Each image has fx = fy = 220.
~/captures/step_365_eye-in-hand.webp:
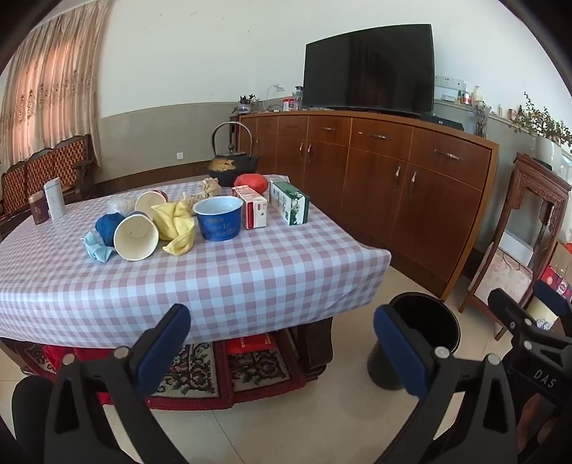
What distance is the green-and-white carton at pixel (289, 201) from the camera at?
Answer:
37.8 cm
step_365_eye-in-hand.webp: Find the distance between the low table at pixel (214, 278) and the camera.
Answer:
26.6 cm
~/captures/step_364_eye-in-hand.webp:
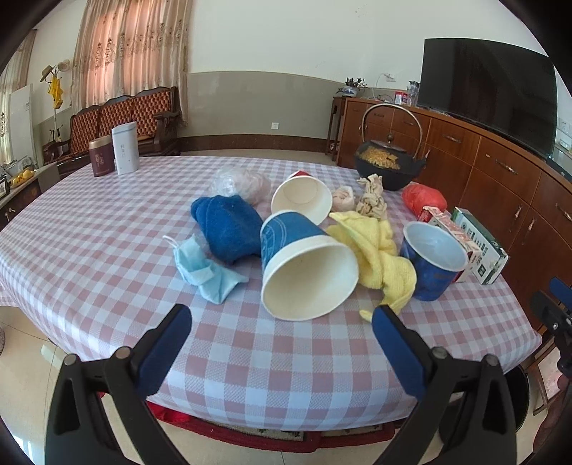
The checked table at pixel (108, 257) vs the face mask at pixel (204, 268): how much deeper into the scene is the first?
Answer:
3.7 cm
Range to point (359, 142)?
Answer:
170.2 cm
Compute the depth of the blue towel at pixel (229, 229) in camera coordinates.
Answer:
20.5 cm
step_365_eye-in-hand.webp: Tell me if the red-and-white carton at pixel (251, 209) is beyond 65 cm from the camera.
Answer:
no
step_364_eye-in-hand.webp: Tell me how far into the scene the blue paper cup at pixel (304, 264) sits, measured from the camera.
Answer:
16.4 cm
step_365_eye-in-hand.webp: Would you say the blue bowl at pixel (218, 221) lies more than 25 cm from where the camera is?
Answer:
yes
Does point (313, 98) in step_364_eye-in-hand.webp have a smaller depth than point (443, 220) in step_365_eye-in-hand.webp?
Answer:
no
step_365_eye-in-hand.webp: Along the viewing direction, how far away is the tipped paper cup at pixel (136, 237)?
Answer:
28.5 cm
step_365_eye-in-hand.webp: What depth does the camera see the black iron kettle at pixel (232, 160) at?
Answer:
55.7 cm
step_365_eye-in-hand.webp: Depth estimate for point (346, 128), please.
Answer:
106.0 cm
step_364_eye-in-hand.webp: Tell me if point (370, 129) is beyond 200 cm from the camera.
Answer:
no
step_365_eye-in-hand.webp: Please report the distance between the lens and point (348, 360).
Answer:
60.6 cm
